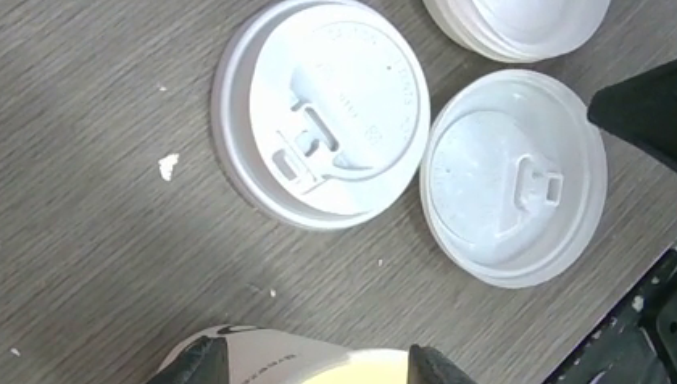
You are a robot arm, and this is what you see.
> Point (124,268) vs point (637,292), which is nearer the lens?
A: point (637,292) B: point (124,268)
B
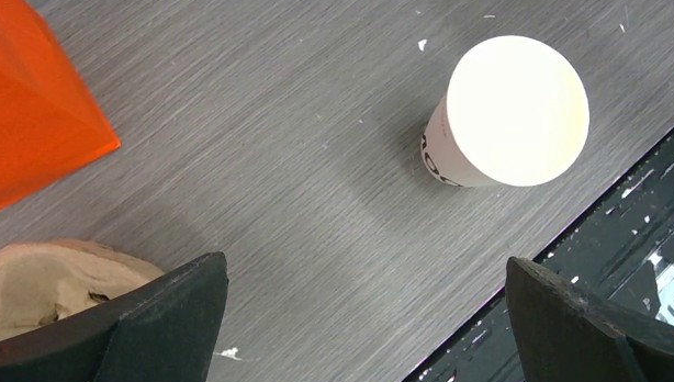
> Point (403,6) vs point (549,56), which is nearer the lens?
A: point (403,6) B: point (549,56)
B
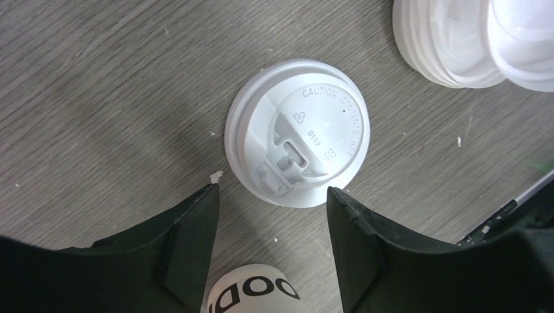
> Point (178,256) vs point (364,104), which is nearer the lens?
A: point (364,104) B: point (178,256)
B
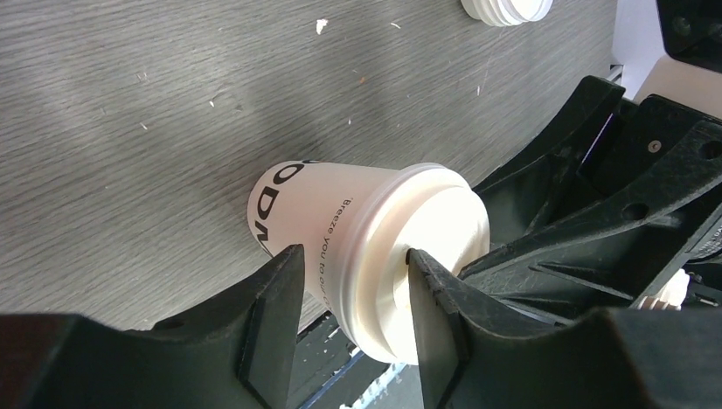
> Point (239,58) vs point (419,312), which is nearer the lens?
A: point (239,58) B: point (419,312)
B
